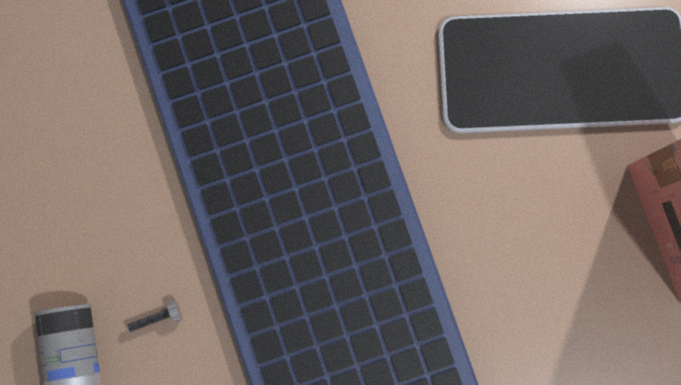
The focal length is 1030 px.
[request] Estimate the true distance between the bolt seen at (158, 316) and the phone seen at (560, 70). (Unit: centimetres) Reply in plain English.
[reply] ~29.2 cm
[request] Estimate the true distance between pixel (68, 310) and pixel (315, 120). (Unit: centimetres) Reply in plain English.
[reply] ~18.5 cm
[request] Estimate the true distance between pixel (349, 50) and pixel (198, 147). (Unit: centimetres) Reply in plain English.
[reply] ~11.1 cm
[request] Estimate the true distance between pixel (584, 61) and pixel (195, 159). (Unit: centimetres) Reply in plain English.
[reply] ~25.0 cm
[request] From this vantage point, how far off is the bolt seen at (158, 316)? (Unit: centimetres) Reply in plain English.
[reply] It's 62.4 cm away.
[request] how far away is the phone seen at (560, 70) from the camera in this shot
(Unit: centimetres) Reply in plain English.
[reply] About 64.2 cm.
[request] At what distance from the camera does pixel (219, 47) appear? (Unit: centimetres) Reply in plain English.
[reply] It's about 63.5 cm away.
